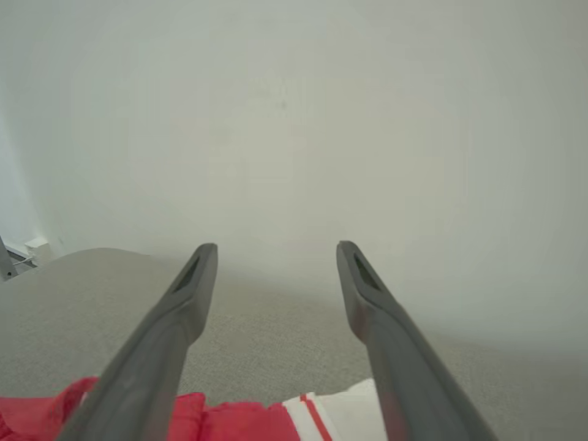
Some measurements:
Prompt: point [8, 83] further than 40 centimeters from cam
A. No
B. Yes
Response: B.

Prompt: Say which is nearer to the lens: point [33, 16] or point [322, 161].
A. point [322, 161]
B. point [33, 16]
Response: A.

Prompt: Depth estimate for point [318, 125], please.
A. 46.8 centimeters
B. 70.1 centimeters
Response: A.

Prompt: Calculate the distance from point [318, 125] to point [118, 65].
A. 67.6 centimeters
B. 44.4 centimeters
Response: B.

Prompt: I'd like to know how much farther point [225, 54] is than point [552, 74] from where the camera is.
A. 11.0 centimeters
B. 16.1 centimeters
C. 7.5 centimeters
Response: B.

Prompt: Please tell me the depth of point [118, 65] as seen from the camera.
A. 100.8 centimeters
B. 60.4 centimeters
Response: B.

Prompt: what is distance between point [8, 83] and point [225, 54]
A. 74.5 centimeters
B. 46.4 centimeters
C. 119.7 centimeters
D. 192.3 centimeters
Response: A.

